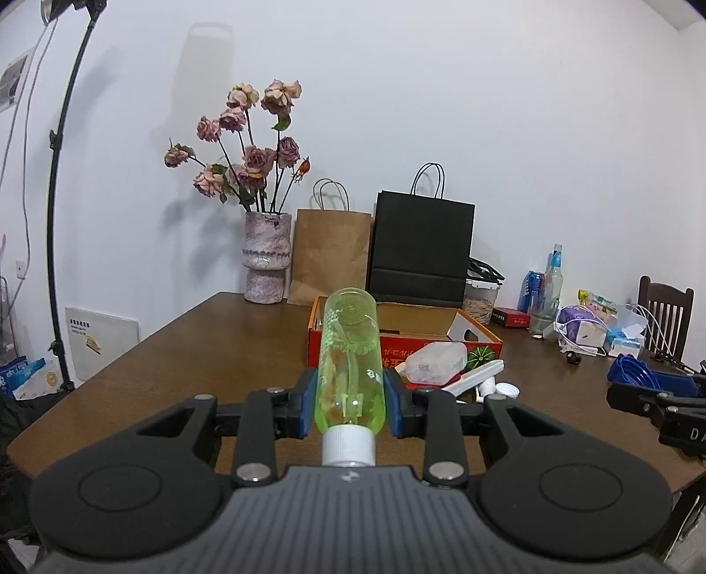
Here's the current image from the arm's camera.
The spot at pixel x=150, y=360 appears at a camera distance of 45.6 cm.
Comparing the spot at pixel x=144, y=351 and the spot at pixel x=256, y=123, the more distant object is the spot at pixel x=256, y=123.
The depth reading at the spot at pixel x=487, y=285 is 83.1 cm.
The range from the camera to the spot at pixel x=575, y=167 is 85.3 cm.
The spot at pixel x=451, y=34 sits 76.7 cm from the camera.
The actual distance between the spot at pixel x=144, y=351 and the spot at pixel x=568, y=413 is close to 70.9 cm.
